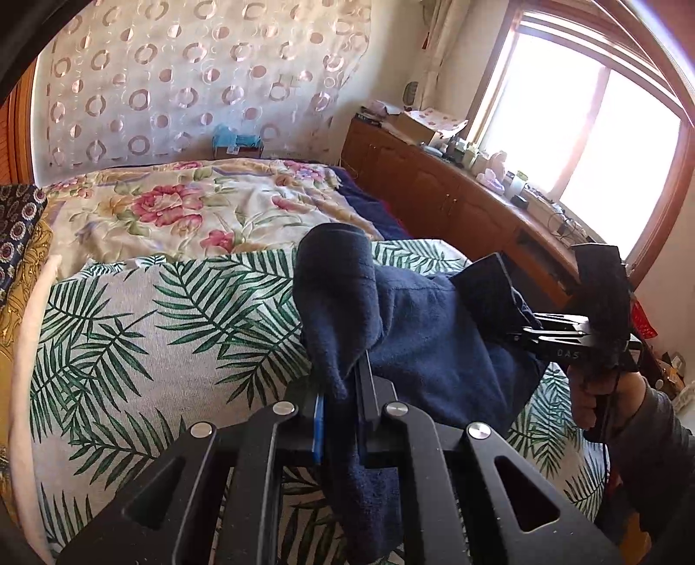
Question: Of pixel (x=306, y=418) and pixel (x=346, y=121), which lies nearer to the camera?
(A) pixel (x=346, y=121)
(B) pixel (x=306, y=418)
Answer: B

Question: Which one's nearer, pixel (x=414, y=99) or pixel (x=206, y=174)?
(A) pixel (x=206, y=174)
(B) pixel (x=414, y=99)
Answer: A

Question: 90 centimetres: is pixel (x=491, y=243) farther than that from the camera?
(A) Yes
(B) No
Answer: A

